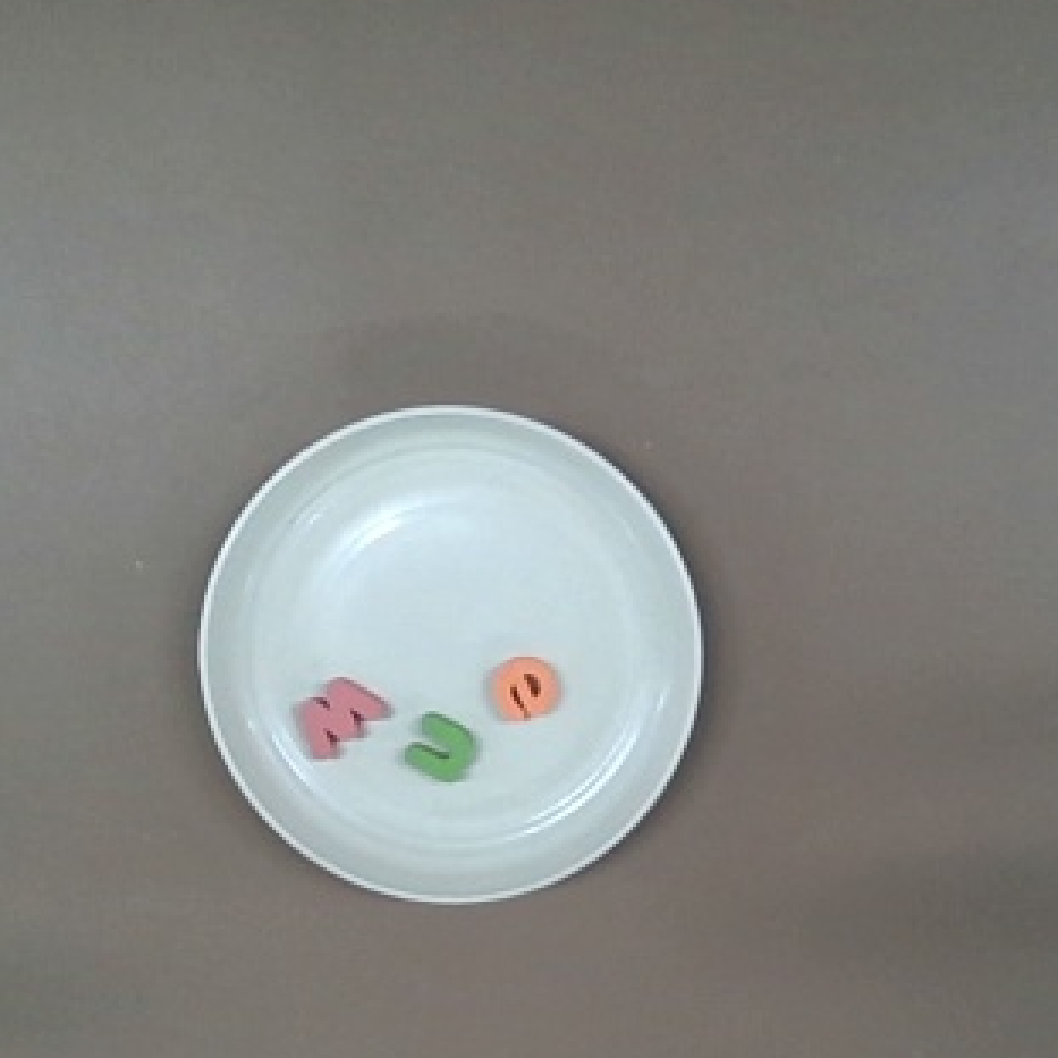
Measured across, the beige plate comes to 7.8 inches.
From where the picture was taken, the beige plate is about 20.8 inches away.
